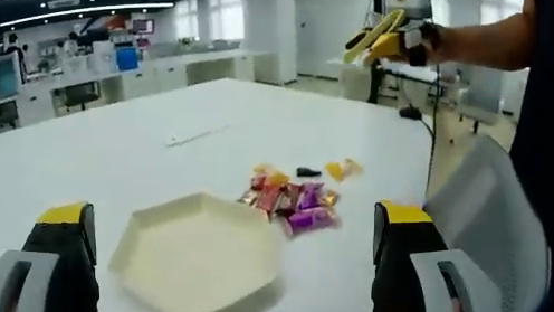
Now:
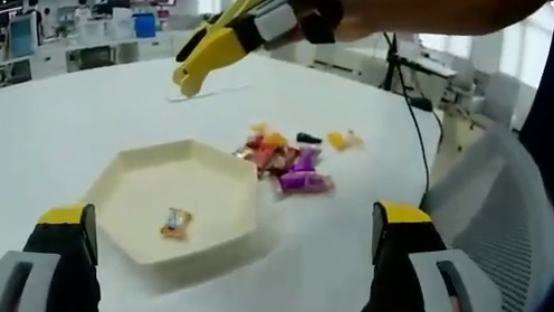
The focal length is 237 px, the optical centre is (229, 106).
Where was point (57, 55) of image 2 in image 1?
[42, 94]
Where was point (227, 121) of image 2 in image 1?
[227, 163]
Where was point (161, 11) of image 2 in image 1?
[140, 40]
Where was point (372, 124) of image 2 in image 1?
[366, 145]
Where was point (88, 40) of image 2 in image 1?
[72, 77]
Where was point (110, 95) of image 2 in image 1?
[105, 143]
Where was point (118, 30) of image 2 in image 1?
[101, 64]
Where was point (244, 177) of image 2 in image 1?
[259, 227]
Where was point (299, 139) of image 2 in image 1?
[300, 174]
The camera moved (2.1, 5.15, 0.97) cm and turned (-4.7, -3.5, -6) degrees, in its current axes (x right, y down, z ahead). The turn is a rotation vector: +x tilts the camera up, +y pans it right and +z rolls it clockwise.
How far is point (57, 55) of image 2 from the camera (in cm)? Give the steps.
Same point in image 1: (42, 94)
Lens distortion: too large to triangulate
Depth by eye ≈ 179.9 cm
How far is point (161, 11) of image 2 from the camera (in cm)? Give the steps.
Same point in image 1: (140, 40)
Lens distortion: too large to triangulate
Depth by eye ≈ 513.2 cm
